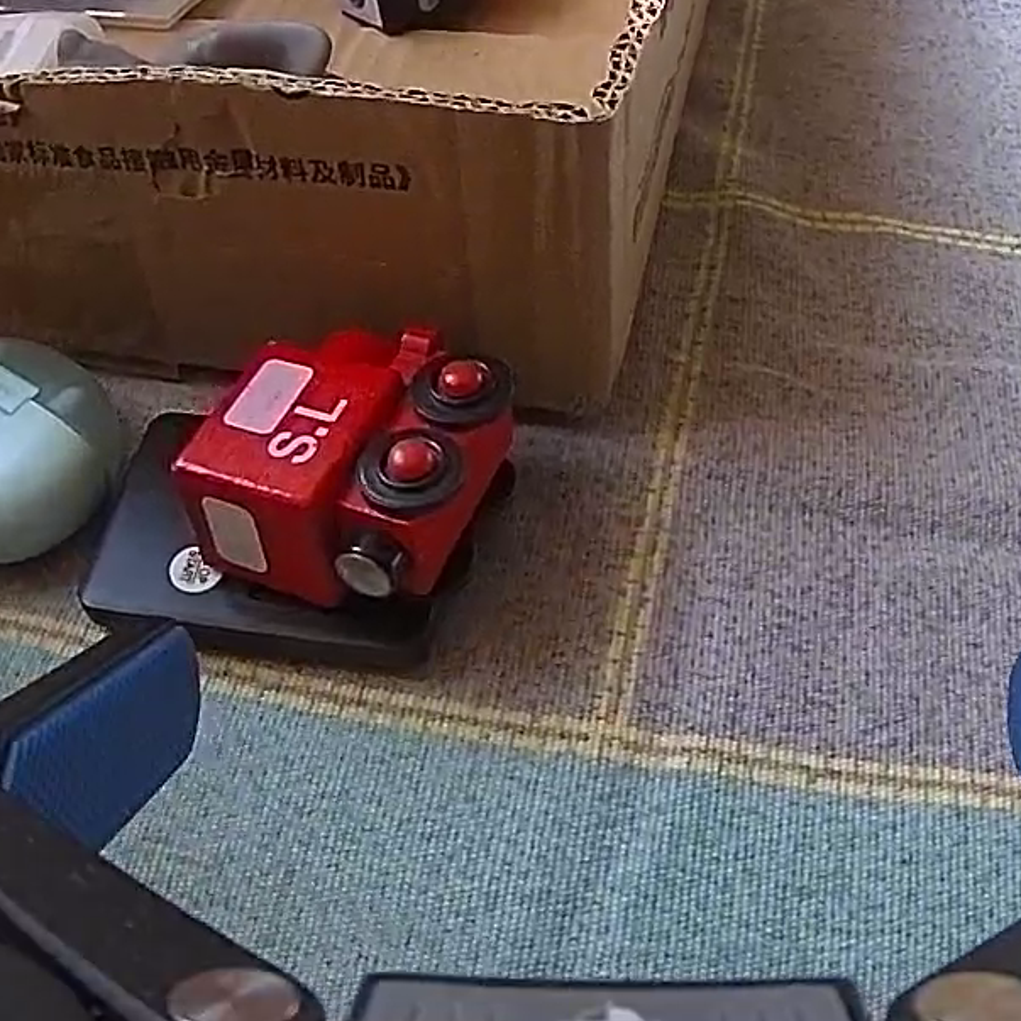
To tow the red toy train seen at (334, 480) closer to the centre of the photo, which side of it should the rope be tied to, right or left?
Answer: Right.
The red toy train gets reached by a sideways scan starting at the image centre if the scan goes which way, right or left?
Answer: Left.
